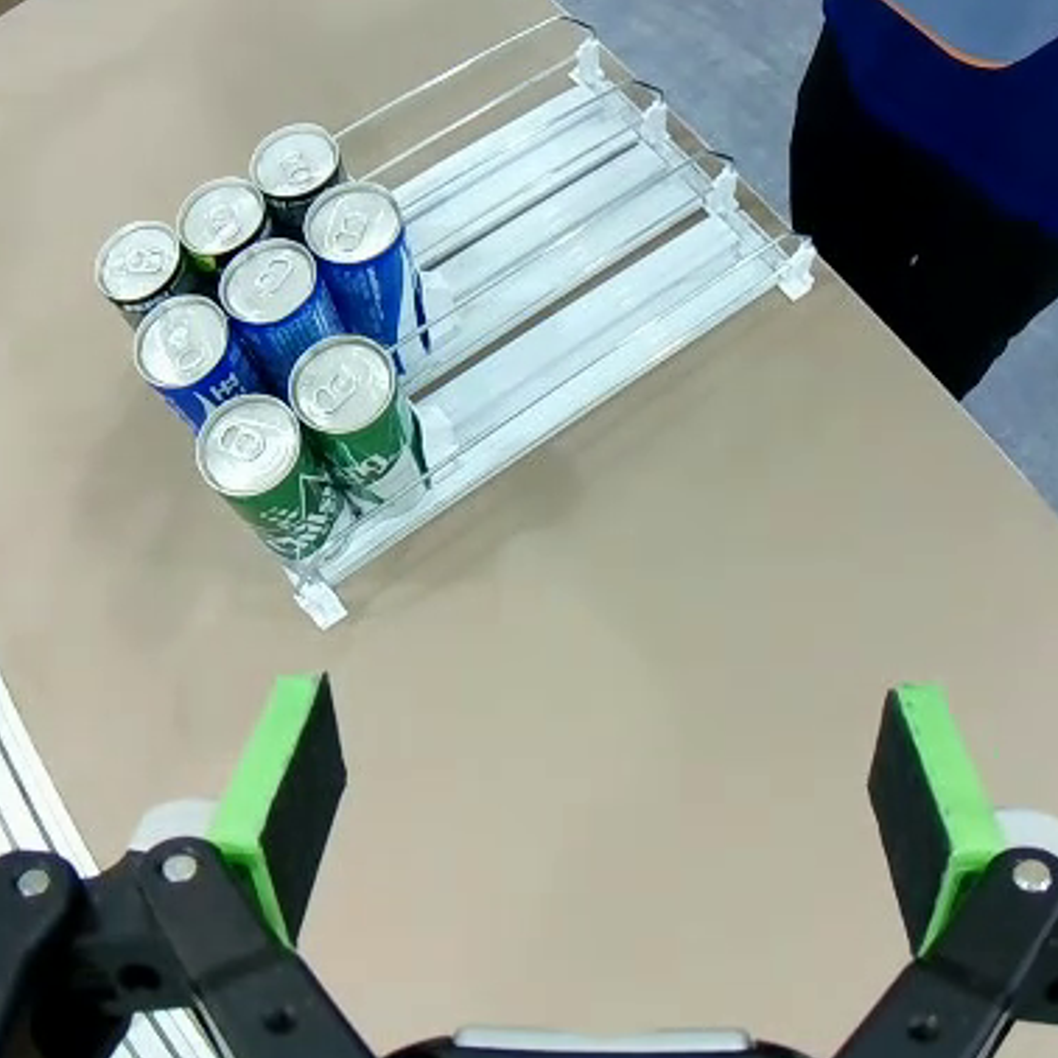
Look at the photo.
### the blue Pocari Sweat can at [356, 244] how wide
roughly 45mm

### Which is nearest the camera out of the green can at [250, 454] and the rack?
the green can

### Estimate the camera's range to the blue Pocari Sweat can at [356, 244].
roughly 499mm

